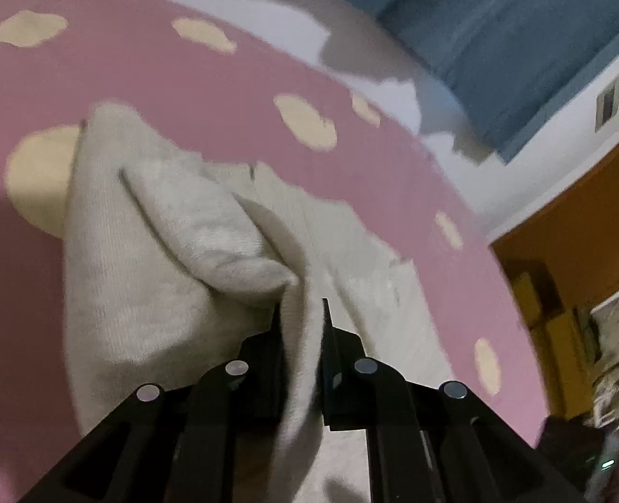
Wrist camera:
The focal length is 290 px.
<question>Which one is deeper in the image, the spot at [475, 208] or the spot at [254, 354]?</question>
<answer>the spot at [475, 208]</answer>
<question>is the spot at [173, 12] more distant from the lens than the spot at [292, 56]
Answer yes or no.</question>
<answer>no</answer>
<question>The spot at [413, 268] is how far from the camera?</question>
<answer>~0.33m</answer>
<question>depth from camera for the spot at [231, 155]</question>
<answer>~0.23m</answer>
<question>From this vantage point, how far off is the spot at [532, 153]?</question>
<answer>~1.15m</answer>
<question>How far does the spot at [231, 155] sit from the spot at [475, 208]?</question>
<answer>~1.69m</answer>
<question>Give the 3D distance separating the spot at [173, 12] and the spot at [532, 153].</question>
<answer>~1.66m</answer>
